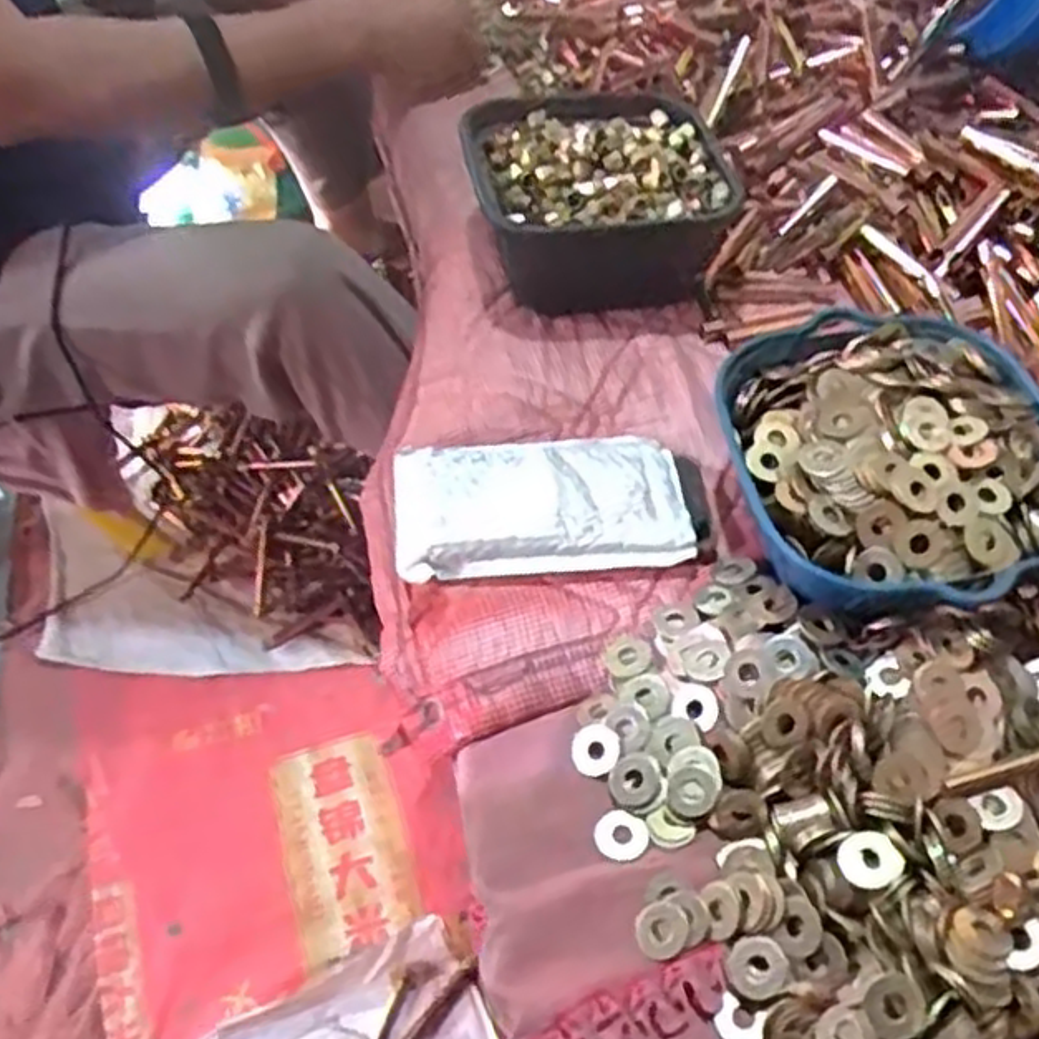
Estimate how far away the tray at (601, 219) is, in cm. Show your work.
Edges: (476, 198), (743, 198)
Real span ≈ 18.7 cm
Span in pixels = 743 - 476 = 267 px
Focal length ≈ 1030 px
Depth = focal length * real span / span in pixels = 1030 * 18.7 / 267 = 72.1 cm
